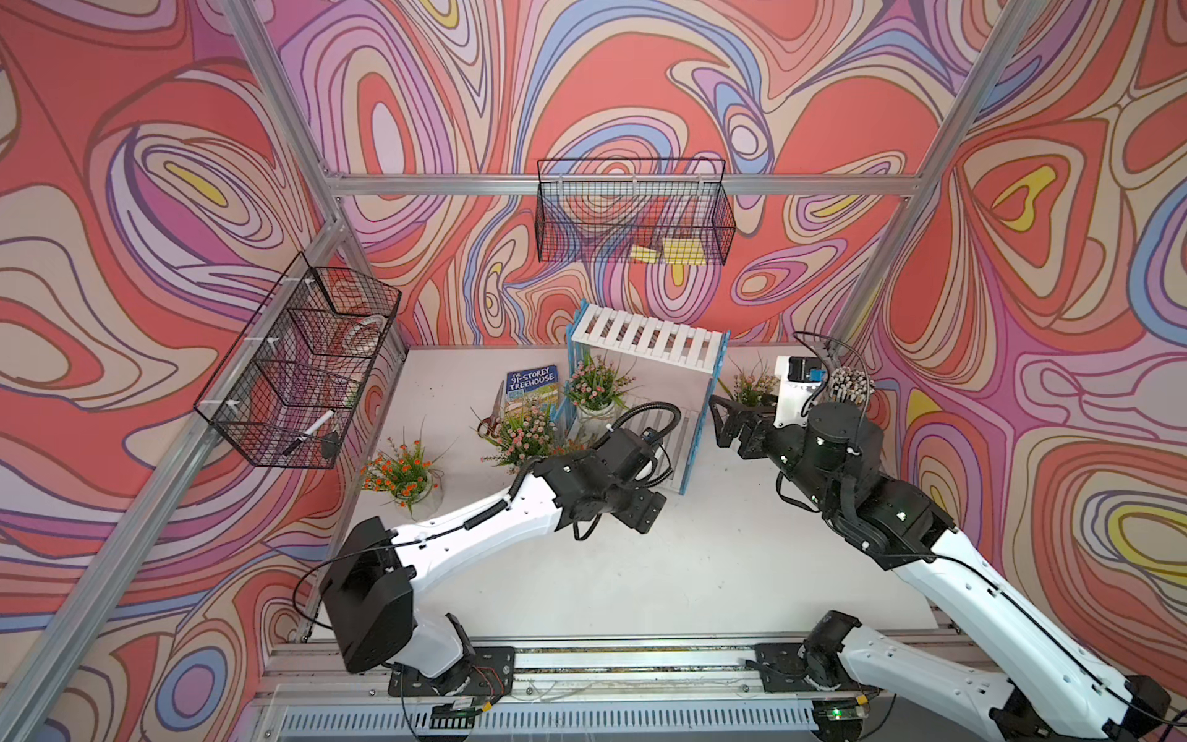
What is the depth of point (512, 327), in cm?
121.6
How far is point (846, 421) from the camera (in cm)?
46.9
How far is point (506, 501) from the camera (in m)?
0.496
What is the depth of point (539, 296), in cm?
115.0
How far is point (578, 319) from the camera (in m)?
0.889
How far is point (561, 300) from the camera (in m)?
1.152
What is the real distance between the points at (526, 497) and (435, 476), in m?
0.484
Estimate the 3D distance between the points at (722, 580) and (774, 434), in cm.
40.3
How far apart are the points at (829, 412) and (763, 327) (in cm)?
81.0
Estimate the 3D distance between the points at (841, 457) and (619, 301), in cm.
78.7
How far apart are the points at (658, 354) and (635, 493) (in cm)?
27.1
